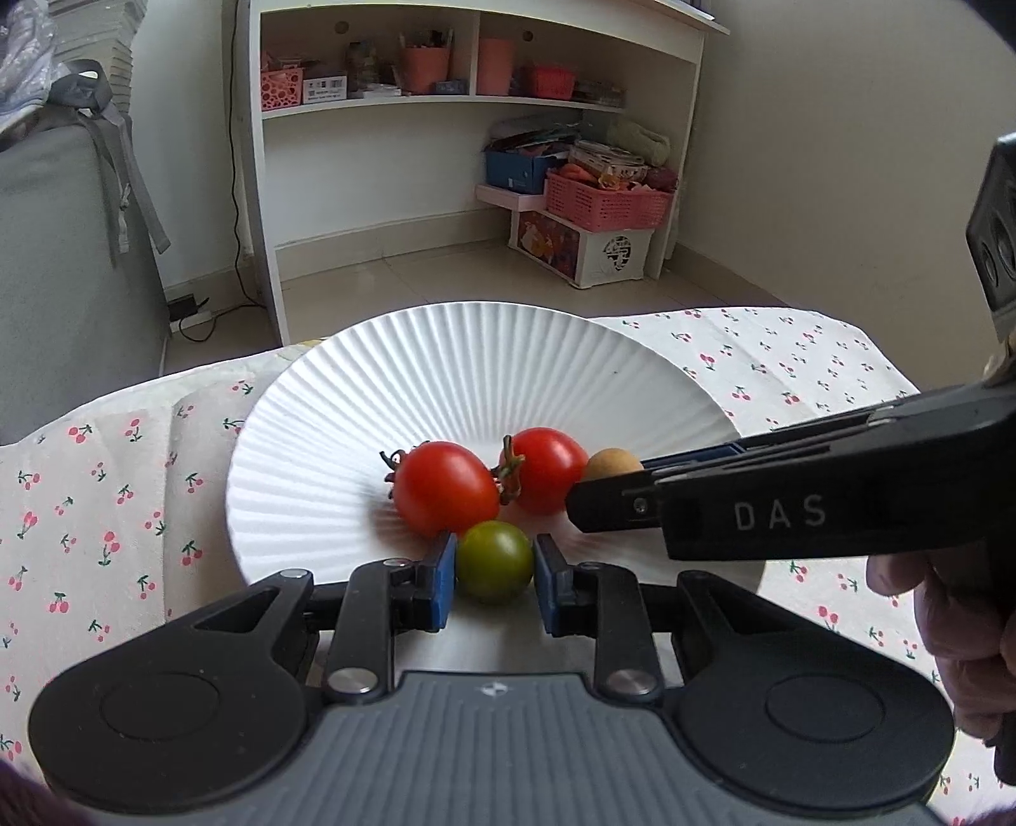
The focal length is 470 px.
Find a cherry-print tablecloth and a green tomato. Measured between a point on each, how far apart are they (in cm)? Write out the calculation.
Cherry-print tablecloth: at (96, 481), depth ≈ 18.9 cm
Green tomato: at (496, 560), depth ≈ 13.9 cm
Gap in the image plane ≈ 21.8 cm
Depth gap = 18.9 - 13.9 = 5.0 cm
Straight-line distance = √(gap in the image plane² + depth gap²) = √(21.8² + 5.0²) = 22.4 cm
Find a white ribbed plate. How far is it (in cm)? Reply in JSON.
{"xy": [482, 375], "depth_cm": 23.8}
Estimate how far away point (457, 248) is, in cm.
126.3
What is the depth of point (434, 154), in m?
1.077
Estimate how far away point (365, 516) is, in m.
0.176
